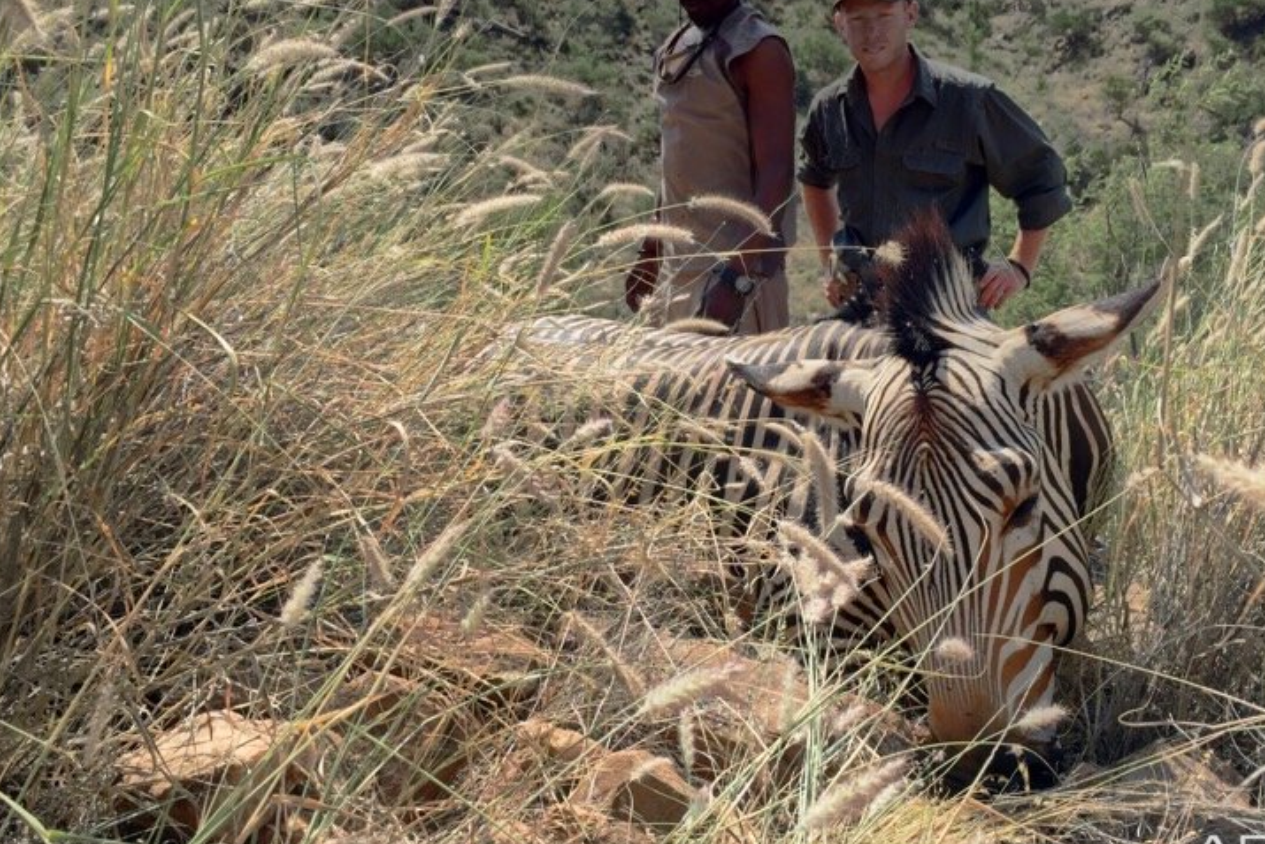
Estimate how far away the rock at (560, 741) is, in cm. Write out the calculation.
Edges: (516, 727), (602, 754)
Physical size ≈ 15.0 cm
Size in the image = √((602 − 516)² + (754 − 727)²) = 90 px
Focal length ≈ 1450 px
Depth = focal length × physical size / size in the image = 1450 × 15.0 / 90 = 241.7 cm
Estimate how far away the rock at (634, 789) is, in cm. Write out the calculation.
Edges: (587, 770), (691, 805)
Physical size ≈ 17.7 cm
Size in the image = √((691 − 587)² + (805 − 770)²) = 110 px
Depth = focal length × physical size / size in the image = 1450 × 17.7 / 110 = 233.3 cm
